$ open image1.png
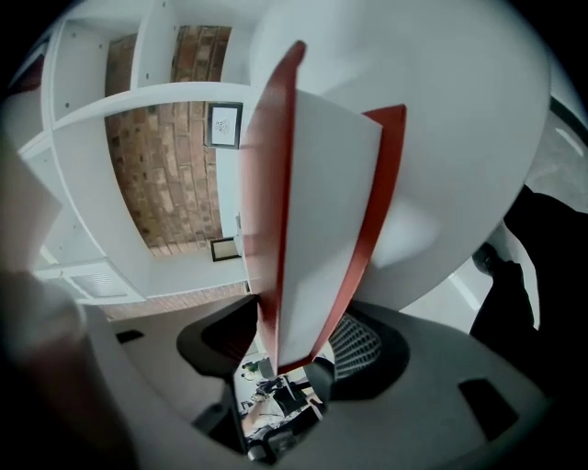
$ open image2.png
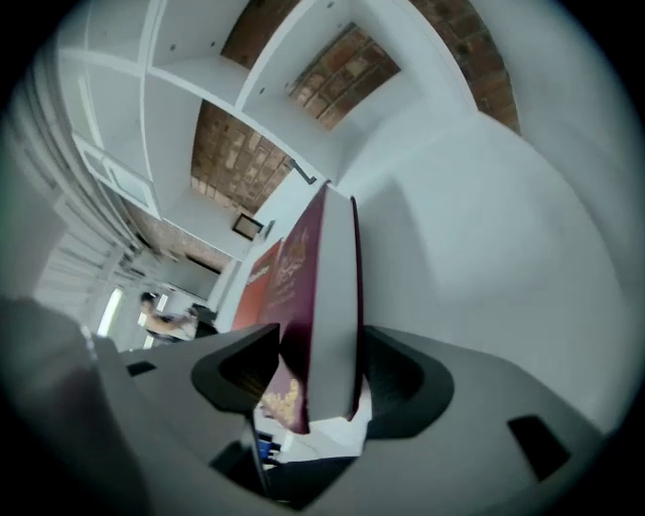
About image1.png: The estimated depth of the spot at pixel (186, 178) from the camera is 0.498 metres.
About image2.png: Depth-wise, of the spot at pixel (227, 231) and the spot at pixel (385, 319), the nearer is the spot at pixel (385, 319).
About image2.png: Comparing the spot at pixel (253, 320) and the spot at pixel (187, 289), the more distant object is the spot at pixel (187, 289).
